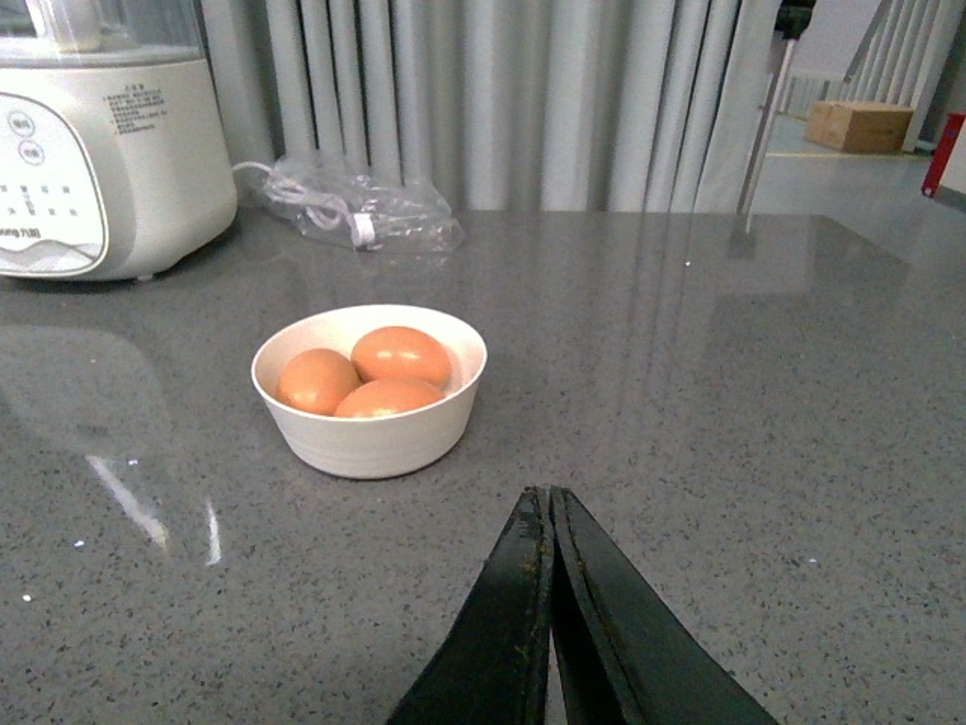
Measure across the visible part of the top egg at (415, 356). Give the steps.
Actual size ~ 5.7 cm
Endpoints: (352, 350), (453, 361)
Size in the image = sqrt((453 - 352)**2 + (361 - 350)**2) = 102 px
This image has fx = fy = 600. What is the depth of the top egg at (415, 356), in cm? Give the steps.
Depth = focal length * actual size / size in the image = 600 * 5.7 / 102 = 33.5 cm
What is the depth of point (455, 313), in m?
0.474
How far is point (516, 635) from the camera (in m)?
0.067
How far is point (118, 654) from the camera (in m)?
0.216
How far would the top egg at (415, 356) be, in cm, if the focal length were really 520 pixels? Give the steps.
Depth = focal length * actual size / size in the image = 520 * 5.7 / 102 = 29.1 cm
